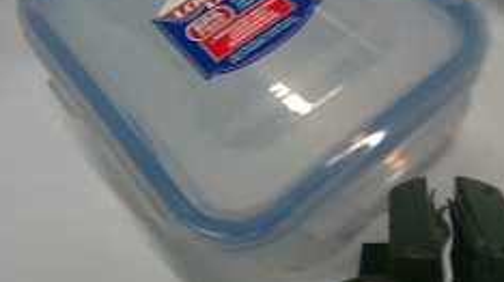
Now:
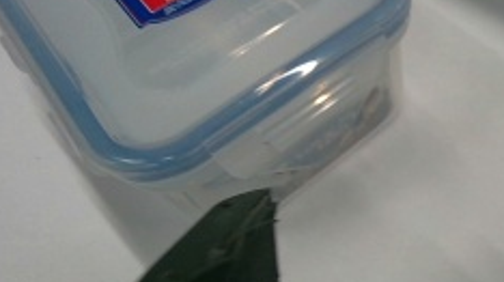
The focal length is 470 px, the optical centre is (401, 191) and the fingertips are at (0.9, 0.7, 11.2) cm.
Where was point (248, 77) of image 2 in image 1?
[331, 135]
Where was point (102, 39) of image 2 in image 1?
[168, 92]
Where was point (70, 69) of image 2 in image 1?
[136, 125]
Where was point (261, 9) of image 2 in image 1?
[335, 56]
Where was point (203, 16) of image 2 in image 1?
[273, 64]
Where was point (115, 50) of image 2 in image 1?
[184, 105]
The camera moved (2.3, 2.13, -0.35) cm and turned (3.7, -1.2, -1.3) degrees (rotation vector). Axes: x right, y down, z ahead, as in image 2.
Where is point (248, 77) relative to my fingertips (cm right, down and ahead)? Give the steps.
In image 1: (331, 135)
Lens distortion: small
Corrected for the turn = (331, 135) rotated by (-3.7, 1.2, 1.3) degrees = (342, 164)
Shift in x = 342 - 248 = 94 px
Pixels from centre = 342 - 401 = -59 px
Depth = (focal length * move right - pixels from centre * move ahead) / shift = (470 * 2.3 - (-59) * (-0.35)) / 94 = (1081 - 20.65) / 94 = 1060.35 / 94 = 11.3 cm
Right of the camera = (x - centre x) * depth / focal length = (248 - 401) * 11.3 / 470 = -3.7 cm
Down from the camera = (y - centre y) * depth / focal length = (77 - 191) * 11.3 / 470 = -2.7 cm
Offset = (right, down, depth) - fingertips = (-3.7, -2.7, 11.3) - (0.9, 0.7, 11.2) = (-4.6, -3.4, 0.1) cm
Is that point where the fingertips would close? no
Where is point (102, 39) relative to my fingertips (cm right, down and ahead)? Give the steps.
In image 1: (168, 92)
Lens distortion: small
Corrected for the turn = (168, 92) rotated by (-3.7, 1.2, 1.3) degrees = (185, 119)
Shift in x = 185 - 102 = 83 px
Pixels from centre = 185 - 401 = -216 px
Depth = (focal length * move right - pixels from centre * move ahead) / shift = (470 * 2.3 - (-216) * (-0.35)) / 83 = (1081 - 75.6) / 83 = 1005.4 / 83 = 12.1 cm
Right of the camera = (x - centre x) * depth / focal length = (102 - 401) * 12.1 / 470 = -7.7 cm
Down from the camera = (y - centre y) * depth / focal length = (39 - 191) * 12.1 / 470 = -3.9 cm
Offset = (right, down, depth) - fingertips = (-7.7, -3.9, 12.1) - (0.9, 0.7, 11.2) = (-8.6, -4.6, 0.9) cm
Is that point where the fingertips would close? no
